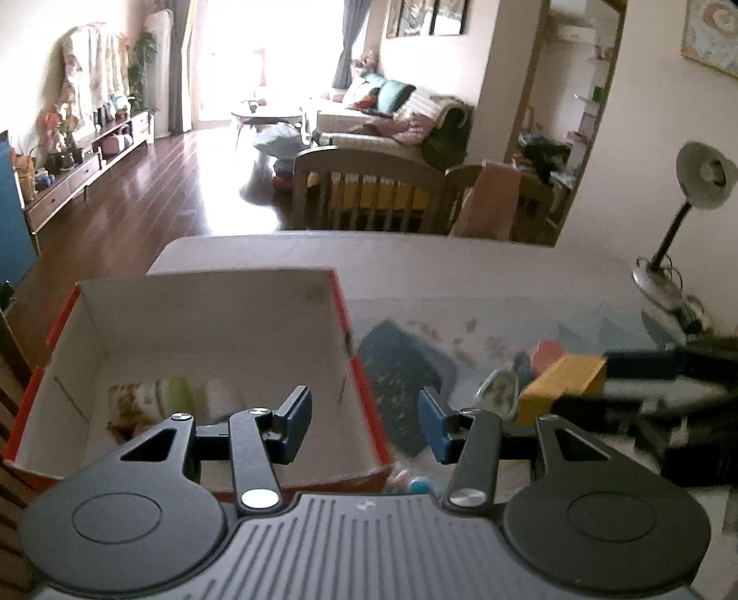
Depth reading at the red cardboard box seen at <364, 397>? Roughly is fine. Don't use digits.
Ten inches

How far is point <364, 277> from where the picture was taken? Roughly is fine. Don't use digits.
Twenty-one inches

The red cardboard box seen at <364, 397> from point <398, 484>, distance? Roughly is fine. Don't use digits.
Five inches

